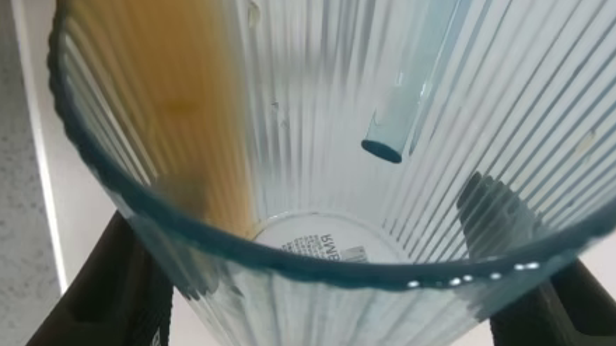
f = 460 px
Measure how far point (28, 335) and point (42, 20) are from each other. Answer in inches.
7.6 in
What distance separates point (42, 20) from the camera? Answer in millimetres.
207 mm
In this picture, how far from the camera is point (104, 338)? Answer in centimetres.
7.0 cm
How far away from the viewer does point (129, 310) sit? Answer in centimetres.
7.6 cm
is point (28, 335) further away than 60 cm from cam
no
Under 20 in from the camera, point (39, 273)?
yes
